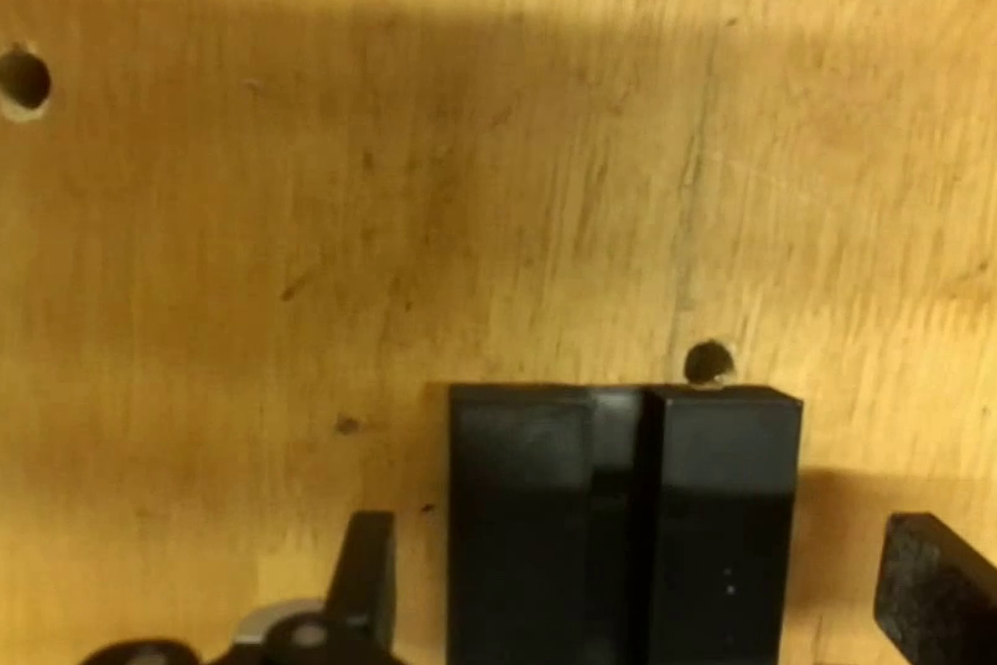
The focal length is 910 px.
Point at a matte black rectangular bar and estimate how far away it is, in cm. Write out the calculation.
Position in the image: (732, 429)
Opposite edges: (653, 559), (786, 564)
Size in pixels = sqrt((786 - 653)^2 + (564 - 559)^2) = 133 px
Physical size ≈ 2.5 cm
Distance = focal length * physical size / size in pixels = 910 * 2.5 / 133 = 17.1 cm
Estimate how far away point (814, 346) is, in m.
0.18
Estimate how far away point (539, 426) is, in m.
0.16
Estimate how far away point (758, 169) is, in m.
0.17
